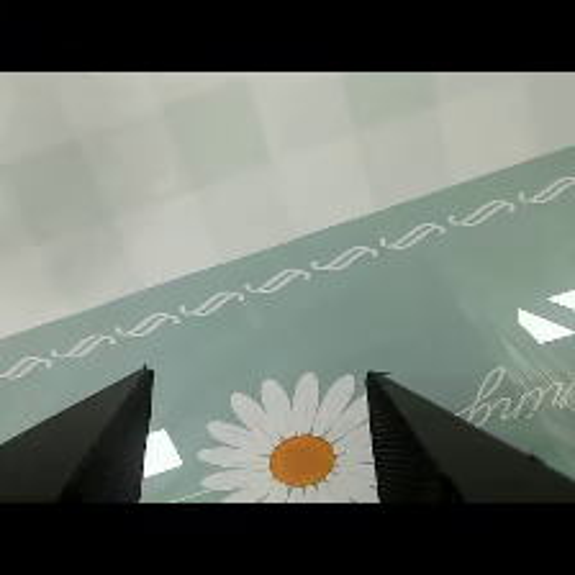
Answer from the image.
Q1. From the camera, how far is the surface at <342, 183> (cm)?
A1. 28.8

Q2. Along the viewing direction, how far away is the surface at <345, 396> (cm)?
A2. 33.7

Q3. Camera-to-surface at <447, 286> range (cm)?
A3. 31.5

